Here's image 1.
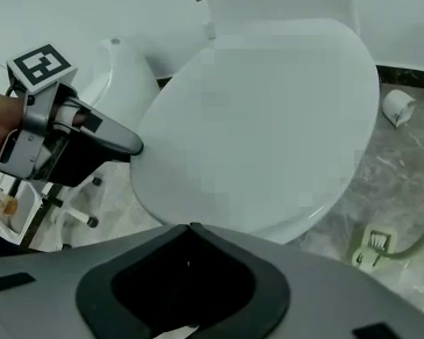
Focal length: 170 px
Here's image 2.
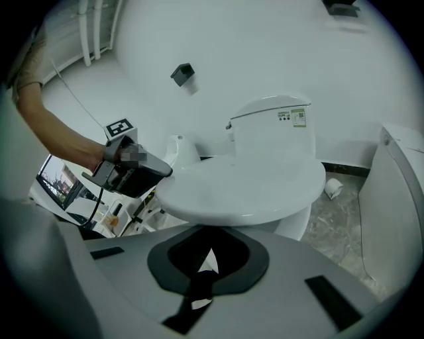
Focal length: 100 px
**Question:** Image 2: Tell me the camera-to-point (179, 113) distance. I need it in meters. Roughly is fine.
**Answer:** 1.07m

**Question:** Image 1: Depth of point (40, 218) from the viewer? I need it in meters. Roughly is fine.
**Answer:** 1.21m

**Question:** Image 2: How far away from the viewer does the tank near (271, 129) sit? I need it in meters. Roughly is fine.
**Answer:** 0.38m

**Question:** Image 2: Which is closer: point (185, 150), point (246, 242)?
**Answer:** point (246, 242)

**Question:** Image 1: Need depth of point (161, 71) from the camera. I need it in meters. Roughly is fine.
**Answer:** 1.20m

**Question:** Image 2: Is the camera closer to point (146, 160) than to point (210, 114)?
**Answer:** yep

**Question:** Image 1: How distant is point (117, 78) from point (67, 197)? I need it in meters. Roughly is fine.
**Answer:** 0.84m

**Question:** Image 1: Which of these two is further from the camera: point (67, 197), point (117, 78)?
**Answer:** point (67, 197)

